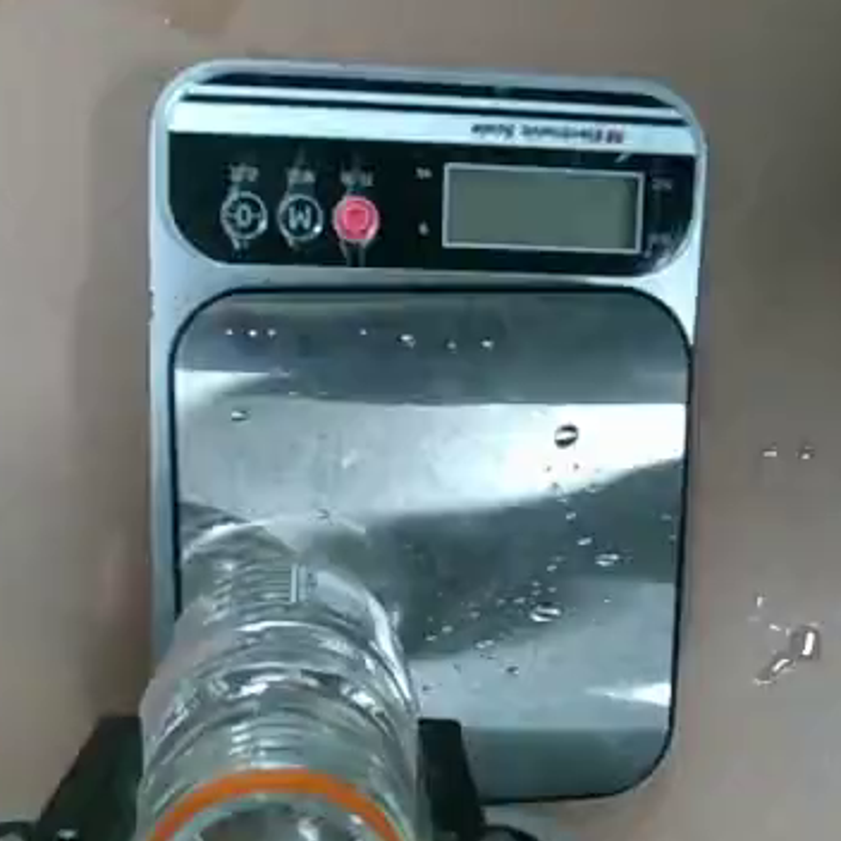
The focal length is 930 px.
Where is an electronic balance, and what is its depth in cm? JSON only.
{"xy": [569, 522], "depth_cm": 24.4}
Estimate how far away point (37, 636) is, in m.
0.271
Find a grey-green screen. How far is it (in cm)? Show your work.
Position in the image: (543, 206)
Edge pixels: (442, 204), (640, 213)
Size in pixels = sqrt((640 - 442)**2 + (213 - 204)**2) = 198 px
Real size ~ 5.4 cm
Distance = focal length * real size / size in pixels = 930 * 5.4 / 198 = 25.4 cm
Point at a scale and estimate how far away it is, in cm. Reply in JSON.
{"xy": [424, 452], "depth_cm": 24.0}
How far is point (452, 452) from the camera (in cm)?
24.0
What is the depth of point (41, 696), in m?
0.274
